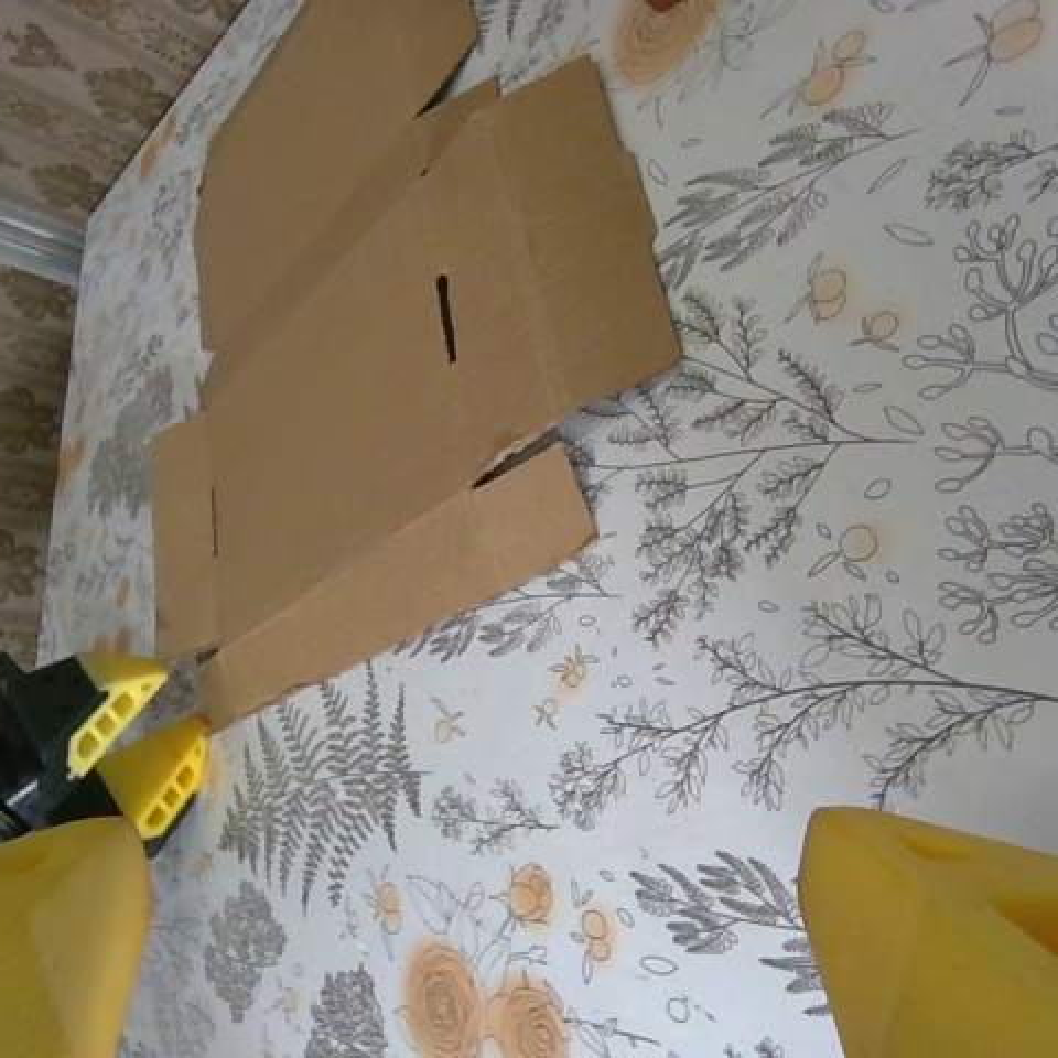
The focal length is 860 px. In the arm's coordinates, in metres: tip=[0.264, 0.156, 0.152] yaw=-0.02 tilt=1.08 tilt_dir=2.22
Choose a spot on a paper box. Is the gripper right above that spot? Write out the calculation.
Paper box: pixel (366, 479)
Spot straight below the gripper: (976, 828)
Error right in the image: about -0.200 m
Error up in the image: about 0.136 m
Image right, in the arm's axes = (cos(yaw), sin(yaw)) = (cos(-0.02), sin(-0.02)) = (1.000, -0.020)
Image up, in the arm's axes = (-sin(yaw), cos(yaw)) = (0.020, 1.000)
Move = error right * image right + error up * image up = -0.200 * (1.000, -0.020) + 0.136 * (0.020, 1.000) = (-0.197, 0.140) m
New position = tip + move = (0.264, 0.156) + (-0.197, 0.140) = (0.067, 0.296) m
Length of the move = sqrt((-0.197)^2 + 0.140^2) = 0.242 m
Lined up (within 0.02 m)? 0.242 >= 0.02, so no
